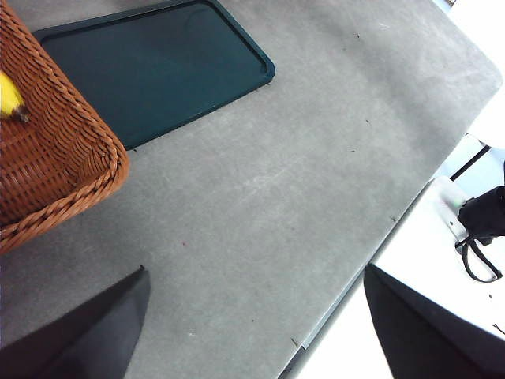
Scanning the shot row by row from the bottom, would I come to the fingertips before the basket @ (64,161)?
Yes.
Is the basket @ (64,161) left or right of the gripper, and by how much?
Left 17.4 centimeters.
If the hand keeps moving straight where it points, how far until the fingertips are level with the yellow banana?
19.4 centimeters.
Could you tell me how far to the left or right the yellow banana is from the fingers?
Left 20.2 centimeters.
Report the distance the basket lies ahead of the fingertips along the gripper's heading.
20.4 centimeters.
